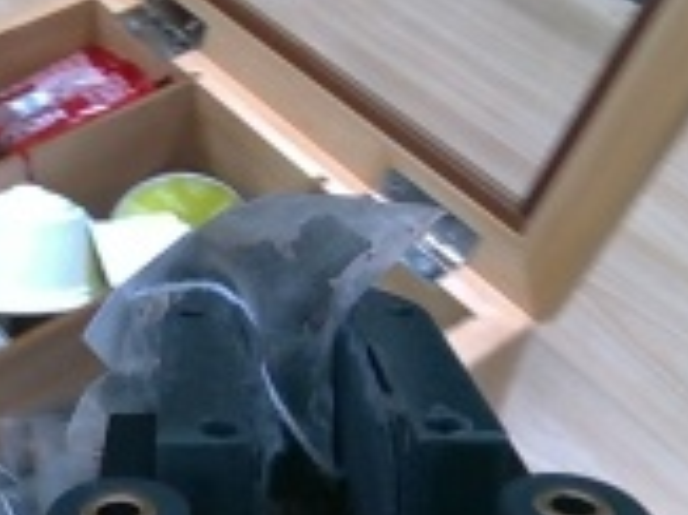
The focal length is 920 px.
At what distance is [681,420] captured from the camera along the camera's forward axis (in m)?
0.338

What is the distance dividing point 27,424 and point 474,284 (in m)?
0.131

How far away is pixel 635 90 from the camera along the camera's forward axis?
0.795 feet

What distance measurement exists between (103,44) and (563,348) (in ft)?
0.705

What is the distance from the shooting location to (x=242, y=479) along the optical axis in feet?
0.244

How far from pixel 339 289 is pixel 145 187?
22.6cm

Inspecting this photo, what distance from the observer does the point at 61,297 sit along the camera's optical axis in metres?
0.273

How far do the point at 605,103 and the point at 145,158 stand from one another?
0.523ft

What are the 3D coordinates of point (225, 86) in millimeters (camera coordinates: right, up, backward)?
(-42, 60, -324)

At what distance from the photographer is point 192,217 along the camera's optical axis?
308mm

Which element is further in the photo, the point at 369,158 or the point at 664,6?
the point at 369,158

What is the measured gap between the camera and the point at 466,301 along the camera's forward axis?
26.7 cm

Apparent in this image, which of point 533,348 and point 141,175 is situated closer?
point 141,175

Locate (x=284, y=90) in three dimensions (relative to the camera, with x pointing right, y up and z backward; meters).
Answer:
(-0.021, 0.057, -0.315)

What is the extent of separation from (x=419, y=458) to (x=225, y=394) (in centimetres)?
1.8

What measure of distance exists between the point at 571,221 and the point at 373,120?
0.073 m

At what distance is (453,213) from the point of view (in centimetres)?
28.0

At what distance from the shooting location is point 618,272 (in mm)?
385

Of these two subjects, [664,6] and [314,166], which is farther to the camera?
[314,166]

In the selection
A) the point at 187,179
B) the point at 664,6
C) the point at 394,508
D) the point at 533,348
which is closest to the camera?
the point at 394,508

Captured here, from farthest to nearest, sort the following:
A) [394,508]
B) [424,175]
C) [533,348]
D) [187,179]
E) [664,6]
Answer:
[533,348]
[187,179]
[424,175]
[664,6]
[394,508]

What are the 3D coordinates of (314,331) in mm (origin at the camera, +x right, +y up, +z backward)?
(-3, -8, -96)

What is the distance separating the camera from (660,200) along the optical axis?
0.416 m
